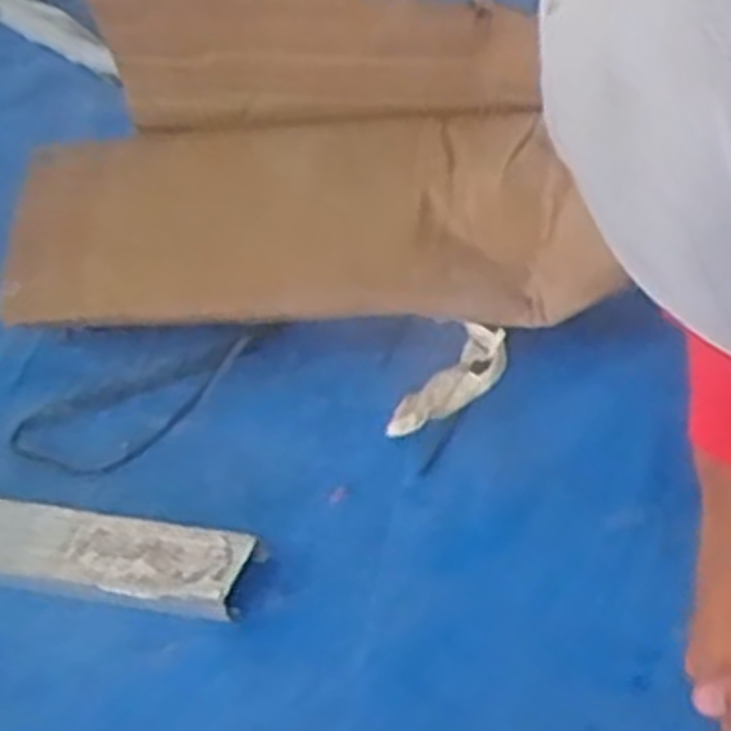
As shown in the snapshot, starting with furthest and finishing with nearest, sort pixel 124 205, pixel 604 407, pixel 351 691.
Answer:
pixel 124 205
pixel 604 407
pixel 351 691

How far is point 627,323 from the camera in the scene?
29.79 inches

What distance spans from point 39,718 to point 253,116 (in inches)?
19.80

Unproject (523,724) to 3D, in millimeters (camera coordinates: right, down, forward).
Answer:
(78, 177, 563)

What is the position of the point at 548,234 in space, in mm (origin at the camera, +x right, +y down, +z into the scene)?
(124, -88, 784)

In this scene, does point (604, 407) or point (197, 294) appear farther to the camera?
point (197, 294)

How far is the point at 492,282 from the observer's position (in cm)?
77.8

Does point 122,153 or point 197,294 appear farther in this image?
point 122,153

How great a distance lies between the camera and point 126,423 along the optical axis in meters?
0.82

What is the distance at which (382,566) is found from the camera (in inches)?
26.70

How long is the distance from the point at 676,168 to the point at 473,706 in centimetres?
42.5

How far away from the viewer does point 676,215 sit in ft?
0.72

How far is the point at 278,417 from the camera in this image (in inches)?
31.74

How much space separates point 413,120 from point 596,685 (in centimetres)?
47.9

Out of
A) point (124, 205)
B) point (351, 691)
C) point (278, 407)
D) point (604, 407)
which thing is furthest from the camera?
point (124, 205)

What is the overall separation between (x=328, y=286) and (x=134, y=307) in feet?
0.46

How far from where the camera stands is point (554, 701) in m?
0.57

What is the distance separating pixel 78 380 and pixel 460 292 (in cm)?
29.3

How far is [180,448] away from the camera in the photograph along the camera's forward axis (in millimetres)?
794

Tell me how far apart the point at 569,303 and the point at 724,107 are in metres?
0.57

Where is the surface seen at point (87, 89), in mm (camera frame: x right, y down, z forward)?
(-268, -272, 1246)

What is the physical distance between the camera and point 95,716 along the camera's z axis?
642 millimetres

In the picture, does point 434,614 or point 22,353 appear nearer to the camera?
point 434,614
